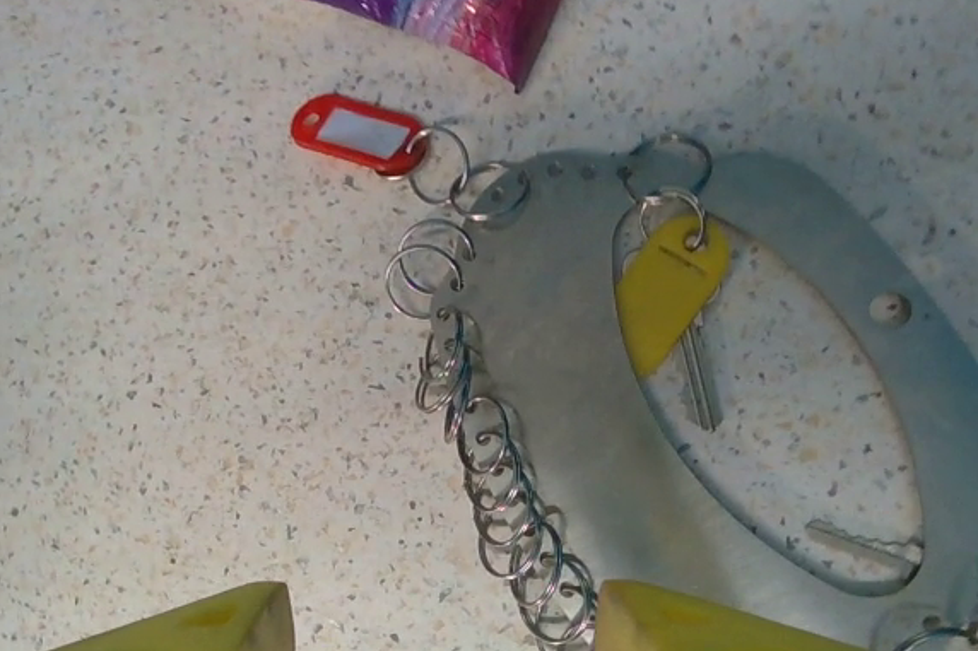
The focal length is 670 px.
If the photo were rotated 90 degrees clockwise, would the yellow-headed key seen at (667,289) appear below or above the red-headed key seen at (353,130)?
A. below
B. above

A. below

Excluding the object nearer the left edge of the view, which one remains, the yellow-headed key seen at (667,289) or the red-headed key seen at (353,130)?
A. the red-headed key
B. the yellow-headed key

B. the yellow-headed key

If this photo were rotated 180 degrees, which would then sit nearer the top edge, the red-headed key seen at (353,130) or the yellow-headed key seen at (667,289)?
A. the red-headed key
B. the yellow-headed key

B. the yellow-headed key

